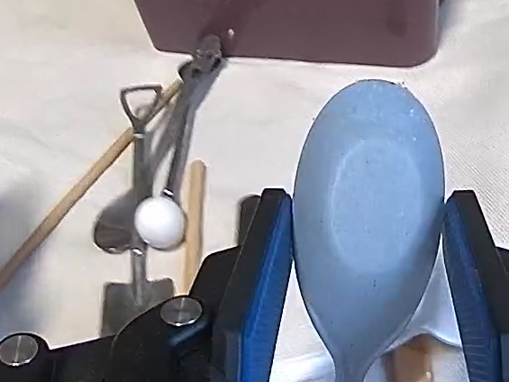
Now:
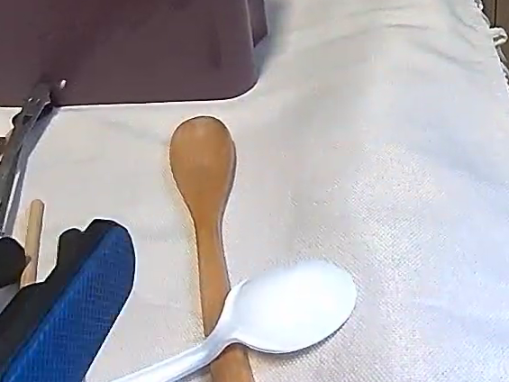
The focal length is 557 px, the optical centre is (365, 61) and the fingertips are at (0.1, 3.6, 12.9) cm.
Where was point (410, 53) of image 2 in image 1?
out of view
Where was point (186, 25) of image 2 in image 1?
out of view
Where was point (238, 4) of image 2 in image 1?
out of view
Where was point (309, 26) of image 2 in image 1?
out of view
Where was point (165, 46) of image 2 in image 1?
[344, 6]
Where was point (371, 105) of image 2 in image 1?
out of view
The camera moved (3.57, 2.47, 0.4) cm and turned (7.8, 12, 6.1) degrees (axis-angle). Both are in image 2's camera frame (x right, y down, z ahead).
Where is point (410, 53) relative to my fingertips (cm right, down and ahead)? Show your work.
Same point in image 1: out of view, so can't triangulate
Depth ≈ 29.0 cm
Right of the camera = (x − centre x) × depth / focal length = (410 − 365) × 29.0 / 557 = 2.3 cm
Down from the camera = (y − centre y) × depth / focal length = (53 − 61) × 29.0 / 557 = -0.4 cm
Offset = (right, down, depth) − fingertips = (2.3, -0.4, 29.0) − (0.1, 3.6, 12.9) = (2.2, -4.0, 16.1) cm
Is that point where the fingertips would close? no
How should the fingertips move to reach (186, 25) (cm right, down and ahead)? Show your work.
Same point in image 1: out of view, so can't triangulate
Depth ≈ 26.2 cm
Right of the camera ≈ -8.7 cm
Down from the camera ≈ -1.8 cm
Offset = (right, down, depth) − fingertips = (-8.7, -1.8, 26.2) − (0.1, 3.6, 12.9) = (-8.8, -5.4, 13.3) cm
Is that point where the fingertips would close? no
